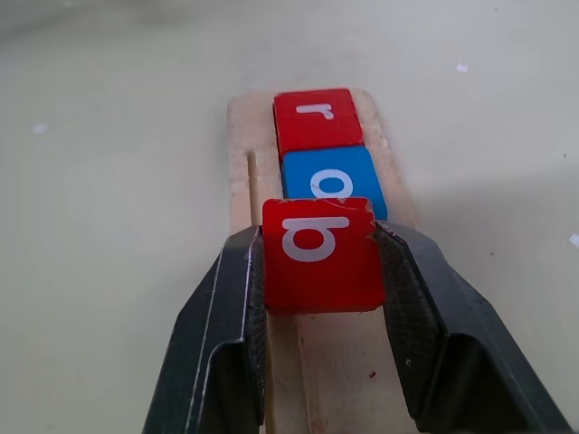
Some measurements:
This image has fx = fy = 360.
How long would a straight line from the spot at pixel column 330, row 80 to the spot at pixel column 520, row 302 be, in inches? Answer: Approximately 4.4 inches
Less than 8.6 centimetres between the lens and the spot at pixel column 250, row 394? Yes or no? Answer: Yes
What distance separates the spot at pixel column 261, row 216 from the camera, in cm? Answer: Approximately 11.9 centimetres
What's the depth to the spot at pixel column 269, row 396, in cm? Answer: Approximately 9.0 centimetres
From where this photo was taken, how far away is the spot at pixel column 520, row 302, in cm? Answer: Approximately 10.4 centimetres
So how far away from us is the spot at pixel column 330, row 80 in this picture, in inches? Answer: Approximately 6.2 inches
